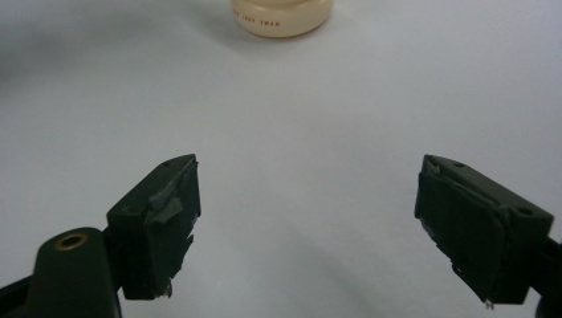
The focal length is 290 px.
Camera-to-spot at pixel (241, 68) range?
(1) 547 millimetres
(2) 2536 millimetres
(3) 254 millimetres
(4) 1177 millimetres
(3) 254 millimetres
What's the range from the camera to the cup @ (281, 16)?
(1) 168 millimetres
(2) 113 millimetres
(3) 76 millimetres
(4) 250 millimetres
(4) 250 millimetres
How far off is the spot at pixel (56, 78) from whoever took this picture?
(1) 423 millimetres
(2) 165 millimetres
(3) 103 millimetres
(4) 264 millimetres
(4) 264 millimetres
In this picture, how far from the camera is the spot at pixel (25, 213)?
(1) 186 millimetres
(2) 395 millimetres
(1) 186 millimetres
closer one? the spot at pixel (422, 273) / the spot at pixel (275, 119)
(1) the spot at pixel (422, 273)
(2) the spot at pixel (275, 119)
(1) the spot at pixel (422, 273)
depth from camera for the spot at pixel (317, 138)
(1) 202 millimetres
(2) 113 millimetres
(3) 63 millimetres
(1) 202 millimetres
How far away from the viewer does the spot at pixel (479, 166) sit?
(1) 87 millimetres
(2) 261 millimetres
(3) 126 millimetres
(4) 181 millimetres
(4) 181 millimetres
